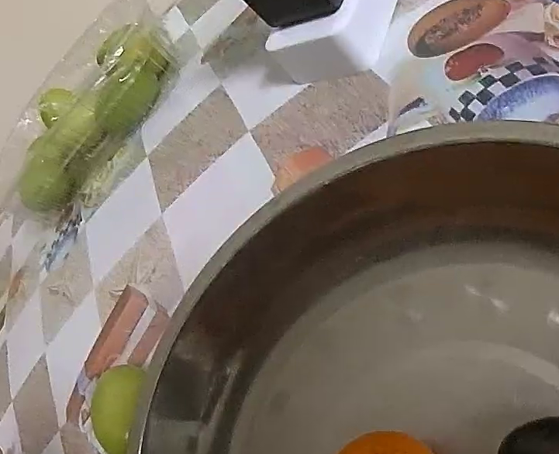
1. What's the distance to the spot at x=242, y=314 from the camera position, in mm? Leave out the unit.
171
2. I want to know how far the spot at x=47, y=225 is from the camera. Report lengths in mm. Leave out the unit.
375
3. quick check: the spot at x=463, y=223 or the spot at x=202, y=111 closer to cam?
spot at x=463, y=223
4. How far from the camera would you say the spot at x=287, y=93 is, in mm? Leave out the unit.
245
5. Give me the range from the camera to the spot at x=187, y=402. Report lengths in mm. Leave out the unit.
168
